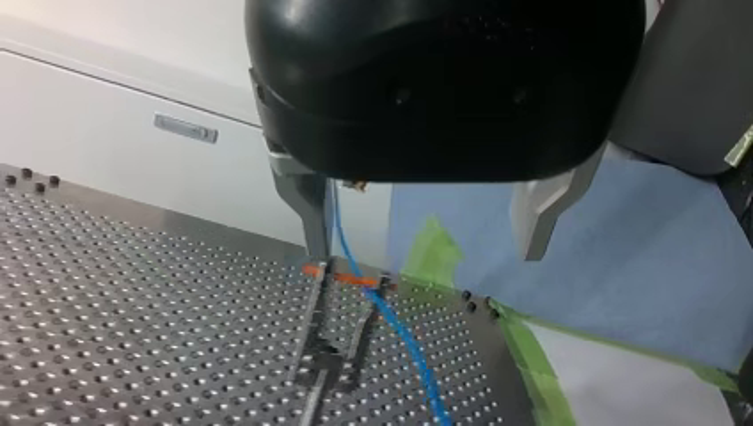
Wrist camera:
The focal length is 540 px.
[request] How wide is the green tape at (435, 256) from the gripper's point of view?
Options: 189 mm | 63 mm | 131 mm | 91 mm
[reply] 63 mm
